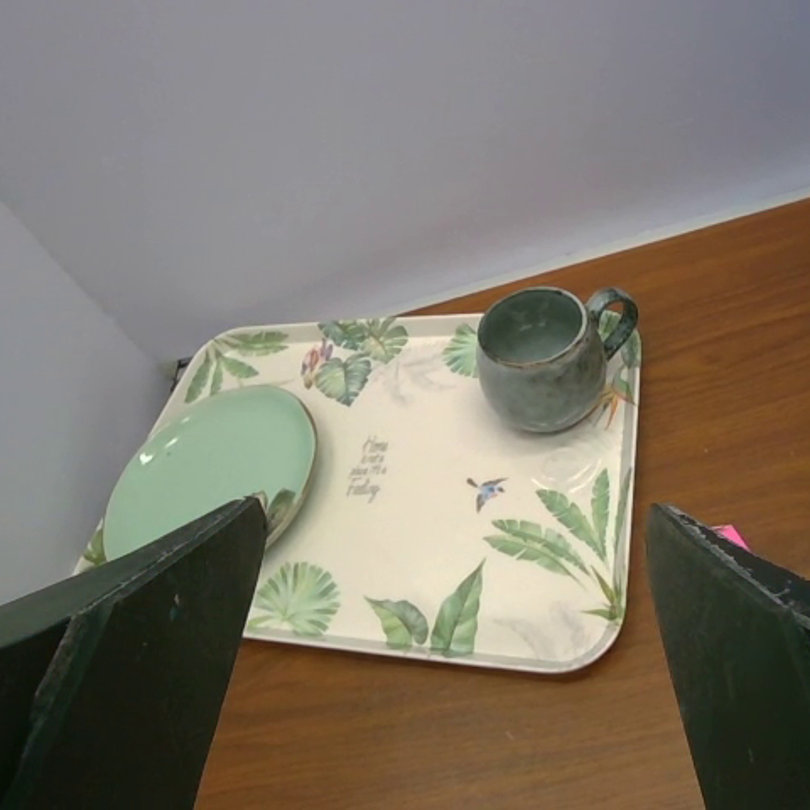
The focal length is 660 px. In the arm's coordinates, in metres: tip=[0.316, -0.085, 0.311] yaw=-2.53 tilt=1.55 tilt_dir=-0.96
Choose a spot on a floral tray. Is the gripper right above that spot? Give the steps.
Floral tray: at (456, 539)
Spot straight below the gripper: (605, 783)
Offset right in the picture ~ -0.087 m
Offset up in the picture ~ 0.162 m
Picture right, in the arm's axes = (cos(yaw), sin(yaw)) = (cos(-2.53), sin(-2.53)) = (-0.819, -0.574)
Picture up, in the arm's axes = (-sin(yaw), cos(yaw)) = (0.574, -0.819)
Move = offset right * picture right + offset up * picture up = -0.087 * (-0.819, -0.574) + 0.162 * (0.574, -0.819) = (0.164, -0.083) m
Goal = tip + move = (0.316, -0.085) + (0.164, -0.083) = (0.480, -0.168) m
Length of the move = sqrt(0.164**2 + (-0.083)**2) = 0.184 m
Lined up (within 0.02 m)? 0.184 >= 0.02, so no
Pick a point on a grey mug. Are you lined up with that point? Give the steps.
Grey mug: at (520, 328)
Spot straight below the gripper: (605, 783)
Offset right in the picture ~ -0.018 m
Offset up in the picture ~ 0.292 m
Picture right, in the arm's axes = (cos(yaw), sin(yaw)) = (cos(-2.53), sin(-2.53)) = (-0.819, -0.574)
Picture up, in the arm's axes = (-sin(yaw), cos(yaw)) = (0.574, -0.819)
Move = offset right * picture right + offset up * picture up = -0.018 * (-0.819, -0.574) + 0.292 * (0.574, -0.819) = (0.182, -0.229) m
Goal = tip + move = (0.316, -0.085) + (0.182, -0.229) = (0.498, -0.314) m
Length of the move = sqrt(0.182**2 + (-0.229)**2) = 0.293 m
Lined up (within 0.02 m)? 0.293 >= 0.02, so no
